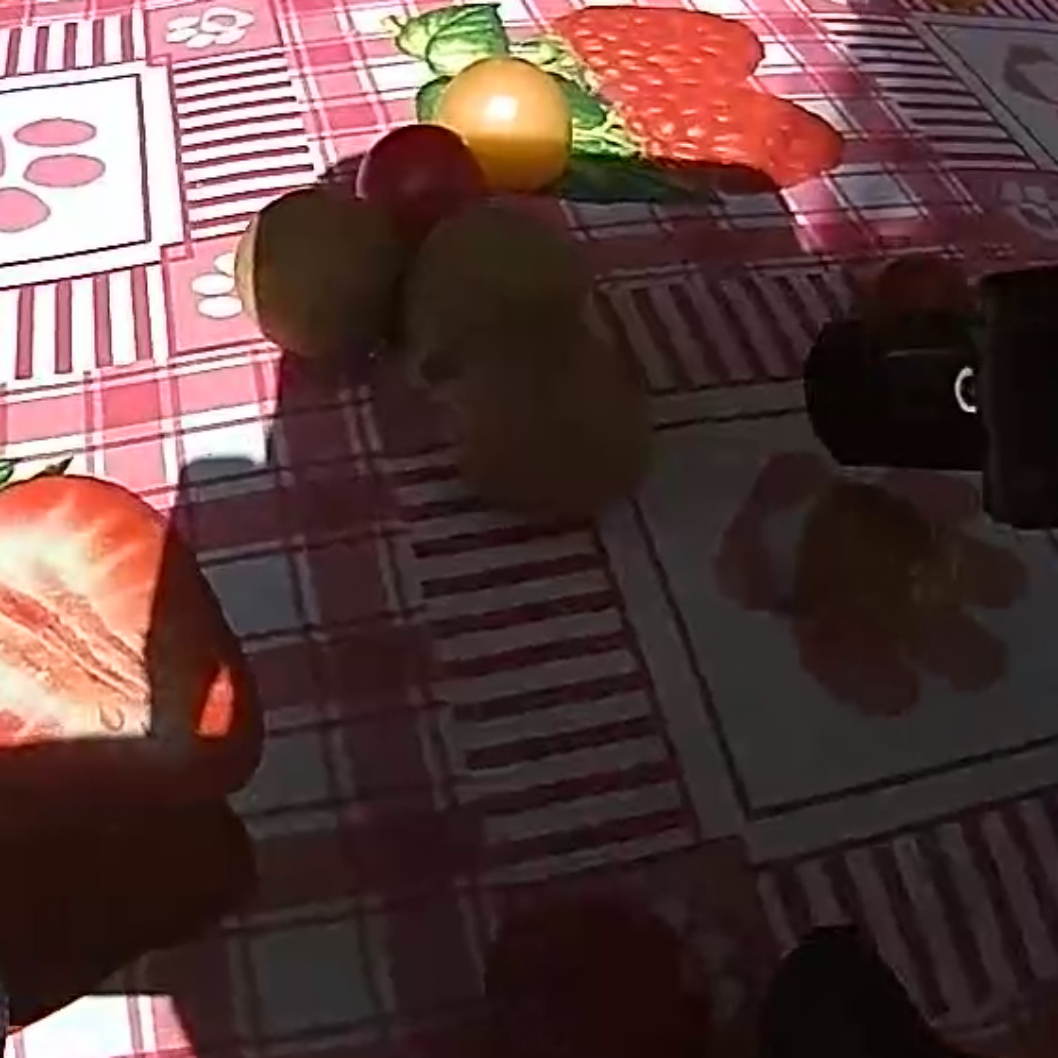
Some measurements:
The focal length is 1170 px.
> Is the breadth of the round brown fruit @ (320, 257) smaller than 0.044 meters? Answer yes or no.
Yes
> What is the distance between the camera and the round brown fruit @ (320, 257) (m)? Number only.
0.159
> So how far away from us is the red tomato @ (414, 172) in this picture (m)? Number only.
0.174
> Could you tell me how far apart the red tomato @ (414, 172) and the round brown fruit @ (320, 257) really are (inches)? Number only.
1.1
